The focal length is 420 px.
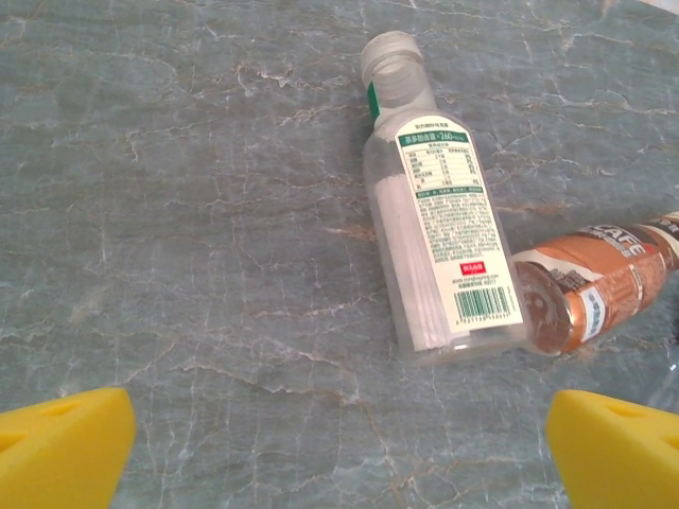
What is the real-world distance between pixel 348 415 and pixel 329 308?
0.06 m

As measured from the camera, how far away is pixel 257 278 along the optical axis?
248mm

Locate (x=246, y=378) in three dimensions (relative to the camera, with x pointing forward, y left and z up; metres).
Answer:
(0.231, 0.049, -0.068)

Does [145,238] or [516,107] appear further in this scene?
[516,107]

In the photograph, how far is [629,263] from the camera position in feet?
0.74

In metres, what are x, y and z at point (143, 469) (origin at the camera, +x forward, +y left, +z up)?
(0.209, 0.097, -0.108)

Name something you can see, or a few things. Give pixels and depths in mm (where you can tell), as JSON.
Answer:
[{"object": "clear bottle", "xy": [435, 212]}, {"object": "brown-labelled bottle", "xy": [593, 280], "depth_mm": 213}]

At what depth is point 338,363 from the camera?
241mm

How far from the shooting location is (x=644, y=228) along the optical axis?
253 millimetres

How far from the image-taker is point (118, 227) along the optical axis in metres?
0.24

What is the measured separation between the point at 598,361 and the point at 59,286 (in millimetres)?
330

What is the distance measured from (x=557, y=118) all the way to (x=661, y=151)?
0.299ft

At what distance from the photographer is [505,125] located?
0.31 m

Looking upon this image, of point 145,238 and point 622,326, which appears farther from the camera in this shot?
point 622,326

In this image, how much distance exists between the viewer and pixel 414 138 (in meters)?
0.22

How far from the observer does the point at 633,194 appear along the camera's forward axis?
0.31 meters

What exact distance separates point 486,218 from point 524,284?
0.158ft

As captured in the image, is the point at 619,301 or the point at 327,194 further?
the point at 327,194
